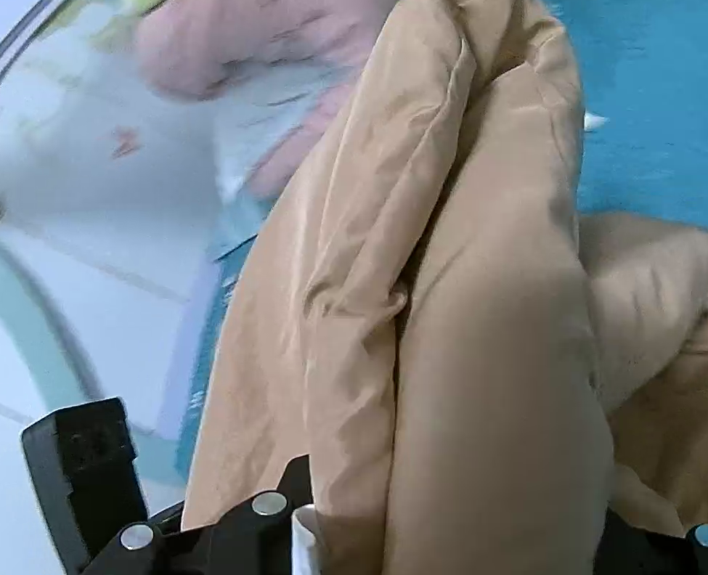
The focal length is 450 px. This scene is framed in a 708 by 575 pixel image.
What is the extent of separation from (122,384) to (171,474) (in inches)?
8.78

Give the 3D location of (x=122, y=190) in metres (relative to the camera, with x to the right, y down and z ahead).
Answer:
(-0.574, -0.240, 0.978)

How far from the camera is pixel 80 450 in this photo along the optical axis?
163 mm

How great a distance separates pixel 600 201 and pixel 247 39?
543 millimetres

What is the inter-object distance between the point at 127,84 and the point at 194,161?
0.313 m

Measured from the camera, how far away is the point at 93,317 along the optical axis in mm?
881

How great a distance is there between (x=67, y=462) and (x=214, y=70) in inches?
27.51

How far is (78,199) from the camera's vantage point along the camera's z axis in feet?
2.982

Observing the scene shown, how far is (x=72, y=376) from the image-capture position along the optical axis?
0.799m

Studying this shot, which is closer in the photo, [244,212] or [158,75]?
[158,75]

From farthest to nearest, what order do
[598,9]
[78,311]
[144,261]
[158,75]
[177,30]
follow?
[144,261] → [78,311] → [158,75] → [177,30] → [598,9]

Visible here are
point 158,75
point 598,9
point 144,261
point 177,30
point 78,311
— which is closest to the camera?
point 598,9

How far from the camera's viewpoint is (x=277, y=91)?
664 mm

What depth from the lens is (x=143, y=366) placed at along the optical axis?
36.27 inches

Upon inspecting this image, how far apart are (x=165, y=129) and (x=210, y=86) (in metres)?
0.395

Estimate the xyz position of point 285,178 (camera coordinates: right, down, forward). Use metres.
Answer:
(-0.124, -0.191, 0.771)

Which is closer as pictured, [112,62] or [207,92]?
[207,92]

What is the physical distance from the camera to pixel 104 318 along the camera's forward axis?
89.5 cm

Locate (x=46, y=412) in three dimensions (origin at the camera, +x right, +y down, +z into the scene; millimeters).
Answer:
(-660, 243, 753)

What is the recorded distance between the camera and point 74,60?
93.9cm

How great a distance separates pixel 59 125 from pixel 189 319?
61.4cm

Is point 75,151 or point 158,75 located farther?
point 75,151

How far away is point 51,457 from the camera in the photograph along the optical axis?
0.519 ft
